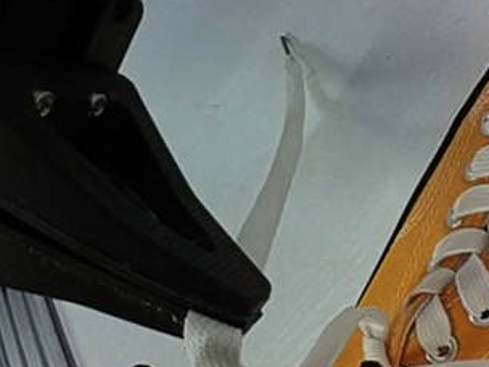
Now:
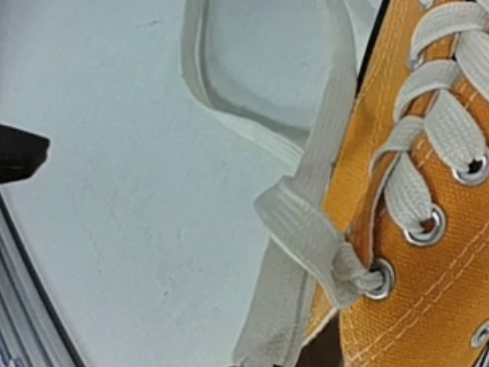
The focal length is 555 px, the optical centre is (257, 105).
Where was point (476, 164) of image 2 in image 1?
[487, 313]
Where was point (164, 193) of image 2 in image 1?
hidden
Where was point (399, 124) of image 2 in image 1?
[435, 272]
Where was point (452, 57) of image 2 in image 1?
[485, 228]
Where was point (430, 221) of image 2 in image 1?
[446, 348]
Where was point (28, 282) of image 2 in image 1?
[43, 307]
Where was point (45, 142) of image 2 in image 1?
moved
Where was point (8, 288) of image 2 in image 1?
[21, 308]
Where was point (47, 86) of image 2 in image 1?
hidden
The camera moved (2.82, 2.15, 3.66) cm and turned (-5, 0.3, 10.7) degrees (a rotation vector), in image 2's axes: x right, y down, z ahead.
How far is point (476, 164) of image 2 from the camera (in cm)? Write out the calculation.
In image 1: (487, 313)
Lens distortion: too large to triangulate
Depth by eye ≈ 11.4 cm
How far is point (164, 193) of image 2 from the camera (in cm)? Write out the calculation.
In image 1: hidden, so can't triangulate
Depth by eye ≈ 27.7 cm
